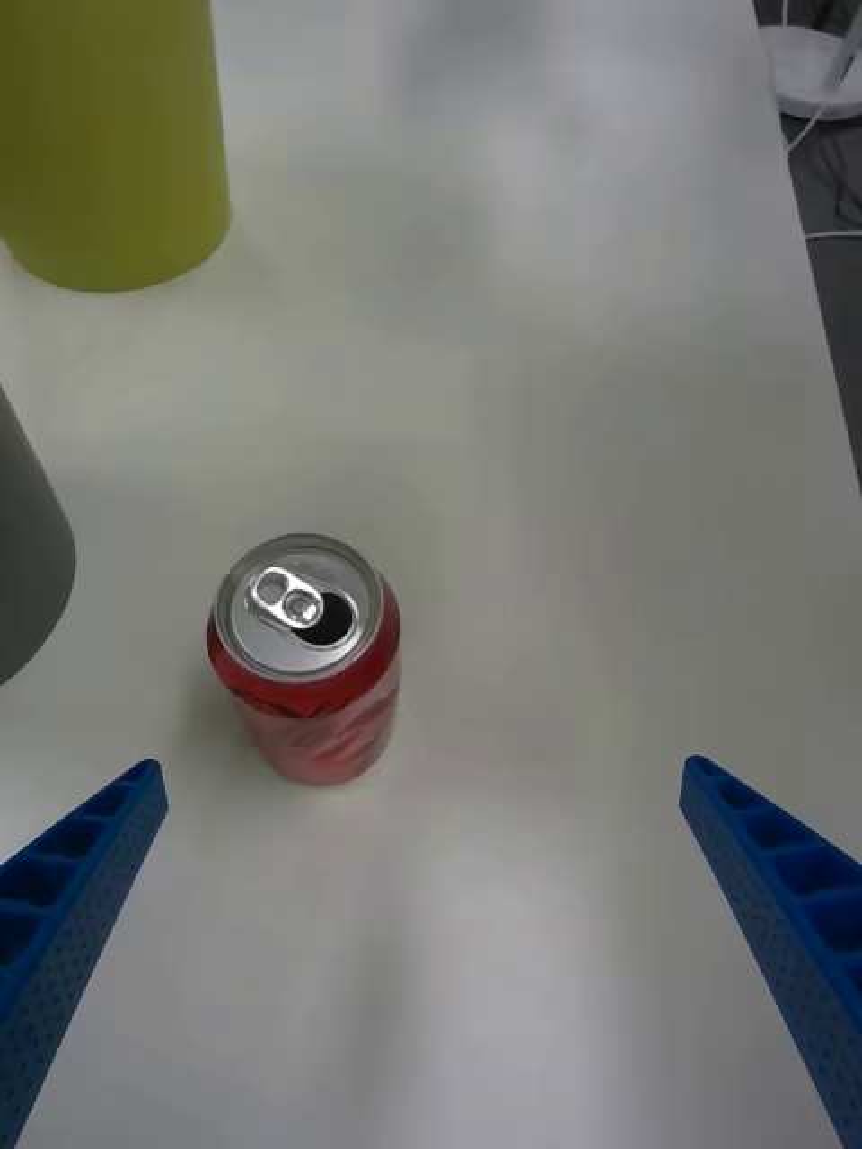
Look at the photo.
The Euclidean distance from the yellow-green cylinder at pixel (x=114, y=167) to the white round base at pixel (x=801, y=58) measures 256 cm.
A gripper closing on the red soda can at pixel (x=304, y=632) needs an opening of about 6 cm.
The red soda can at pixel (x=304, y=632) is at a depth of 23 cm.
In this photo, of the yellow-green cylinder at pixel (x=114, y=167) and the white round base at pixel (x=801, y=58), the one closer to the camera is the yellow-green cylinder.
